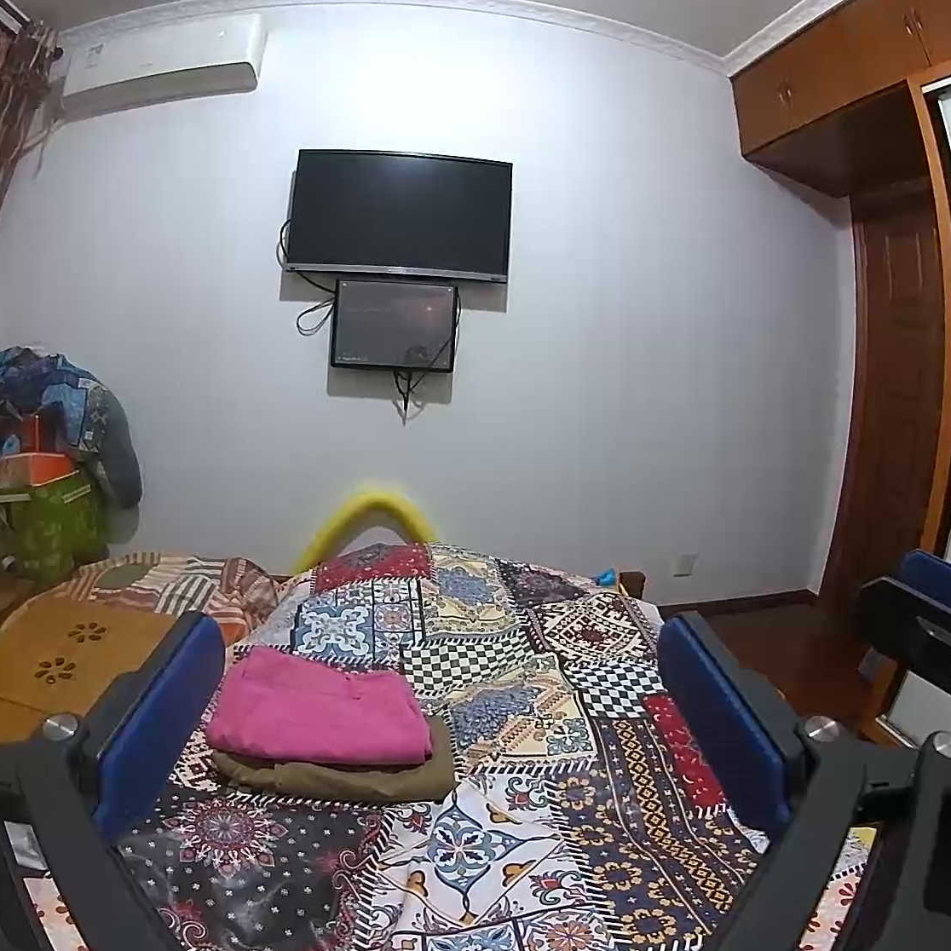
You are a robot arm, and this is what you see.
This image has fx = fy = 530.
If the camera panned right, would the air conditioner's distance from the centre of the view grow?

yes

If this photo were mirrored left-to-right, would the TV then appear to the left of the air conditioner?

yes

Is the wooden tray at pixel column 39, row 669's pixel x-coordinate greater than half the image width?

no

